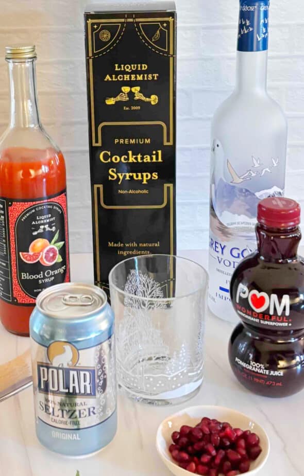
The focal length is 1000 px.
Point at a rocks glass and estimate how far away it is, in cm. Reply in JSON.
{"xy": [159, 327], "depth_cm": 85.9}
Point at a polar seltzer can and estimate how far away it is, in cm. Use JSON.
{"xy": [73, 369], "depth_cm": 74.3}
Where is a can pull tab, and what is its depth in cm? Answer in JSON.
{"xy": [78, 300], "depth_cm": 75.8}
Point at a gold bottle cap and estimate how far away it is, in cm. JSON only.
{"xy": [20, 52], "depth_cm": 86.5}
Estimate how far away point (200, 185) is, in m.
1.12
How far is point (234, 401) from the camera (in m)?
0.84
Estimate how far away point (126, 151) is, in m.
0.94
